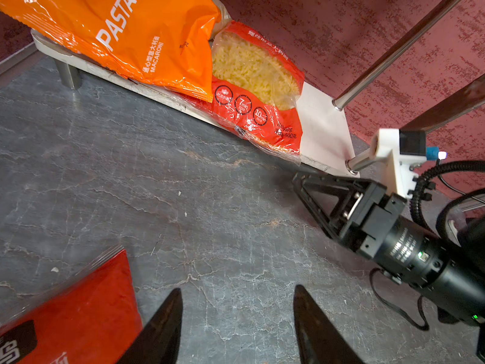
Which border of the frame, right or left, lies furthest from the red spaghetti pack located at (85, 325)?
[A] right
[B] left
A
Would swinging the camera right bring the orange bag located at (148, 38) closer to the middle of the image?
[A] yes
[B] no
B
